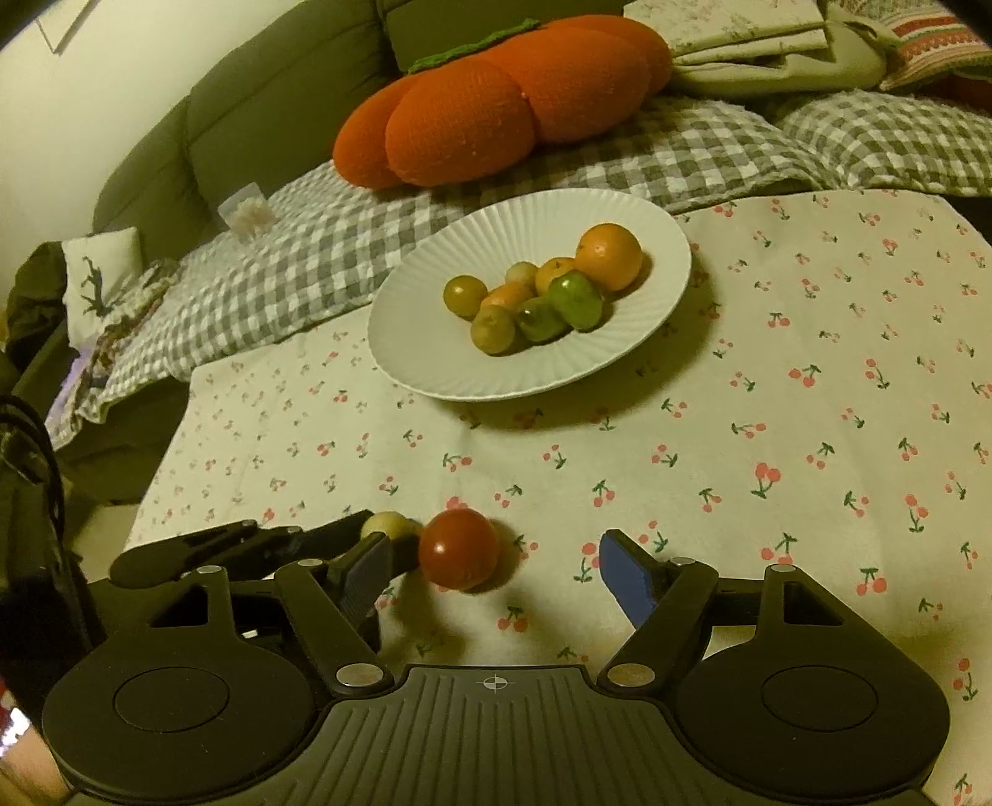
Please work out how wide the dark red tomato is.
Maybe 3.6 cm.
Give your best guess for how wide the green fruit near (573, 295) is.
3.4 cm
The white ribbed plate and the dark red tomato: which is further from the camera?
The white ribbed plate is the more distant one.
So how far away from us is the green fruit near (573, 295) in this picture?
Maybe 23.9 cm.
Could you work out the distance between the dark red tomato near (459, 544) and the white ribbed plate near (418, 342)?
It's about 14.4 cm.
